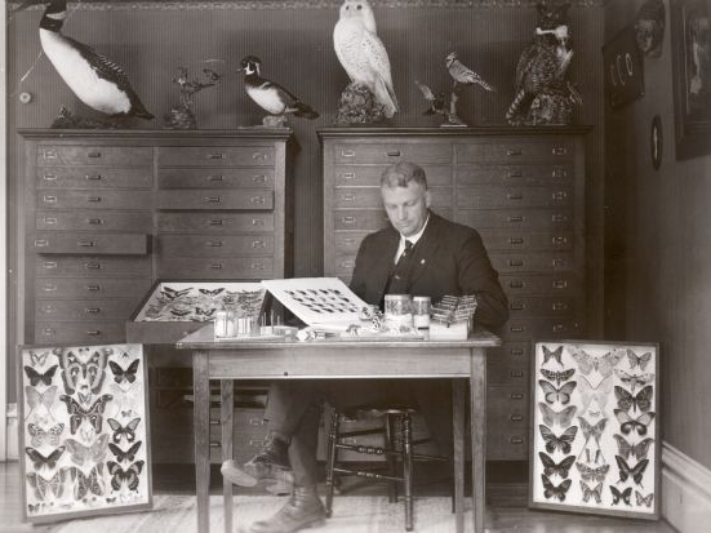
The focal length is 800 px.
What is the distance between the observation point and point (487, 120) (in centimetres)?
542

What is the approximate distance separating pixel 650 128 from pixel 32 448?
3.62 meters

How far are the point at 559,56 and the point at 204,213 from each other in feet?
7.84

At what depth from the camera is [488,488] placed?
4.51 metres

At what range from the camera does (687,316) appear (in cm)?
377

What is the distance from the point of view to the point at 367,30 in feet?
16.2

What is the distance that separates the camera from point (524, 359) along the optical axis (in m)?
4.83

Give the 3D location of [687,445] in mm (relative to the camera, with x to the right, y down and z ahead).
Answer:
(1569, 849, 3774)

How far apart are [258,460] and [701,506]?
193 centimetres

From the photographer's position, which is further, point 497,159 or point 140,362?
point 497,159

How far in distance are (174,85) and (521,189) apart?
244 centimetres

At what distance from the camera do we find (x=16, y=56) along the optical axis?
5.36 m

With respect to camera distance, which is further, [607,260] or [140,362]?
[607,260]

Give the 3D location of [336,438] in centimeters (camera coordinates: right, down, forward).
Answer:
(-10, 89, 413)

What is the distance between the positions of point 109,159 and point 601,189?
320 centimetres

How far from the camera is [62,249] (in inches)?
190

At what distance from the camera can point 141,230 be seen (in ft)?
16.0

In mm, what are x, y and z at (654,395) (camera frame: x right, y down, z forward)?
(1452, 626, 3870)

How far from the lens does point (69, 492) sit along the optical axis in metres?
3.86

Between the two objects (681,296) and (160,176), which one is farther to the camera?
(160,176)

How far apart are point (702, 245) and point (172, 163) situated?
3.02 metres
